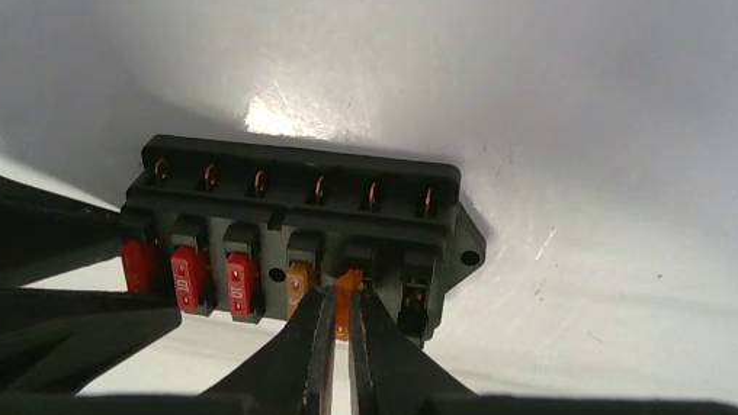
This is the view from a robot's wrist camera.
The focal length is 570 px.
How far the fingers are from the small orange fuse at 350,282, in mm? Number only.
9
